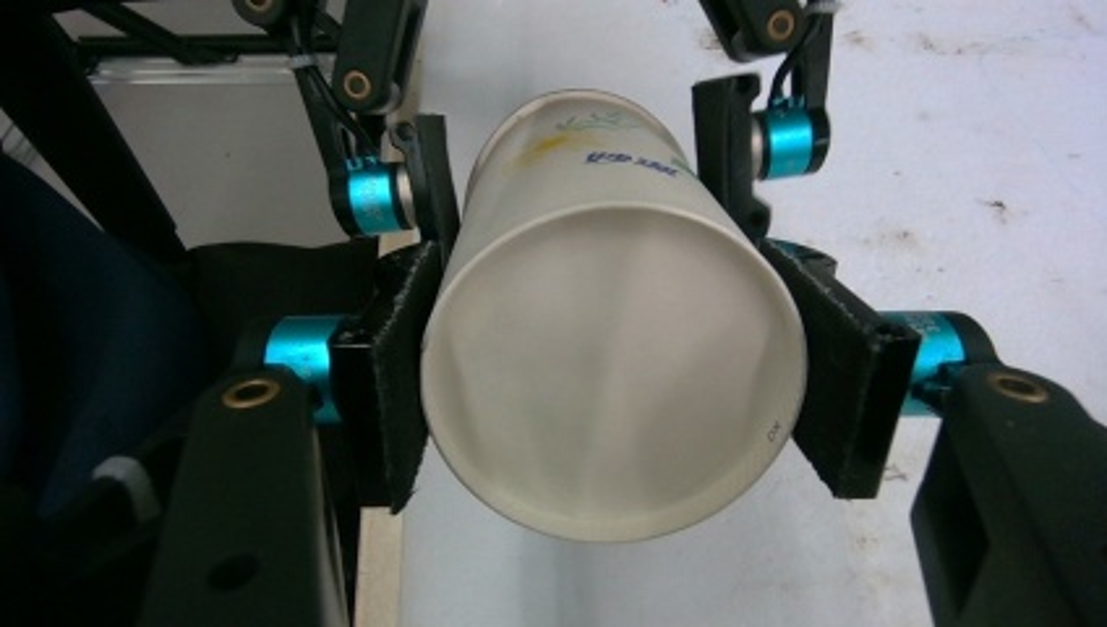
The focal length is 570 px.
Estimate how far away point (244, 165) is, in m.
1.11
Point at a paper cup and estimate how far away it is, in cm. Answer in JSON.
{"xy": [617, 359], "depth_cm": 7.8}
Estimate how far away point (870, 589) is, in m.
0.17
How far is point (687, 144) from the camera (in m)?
0.27
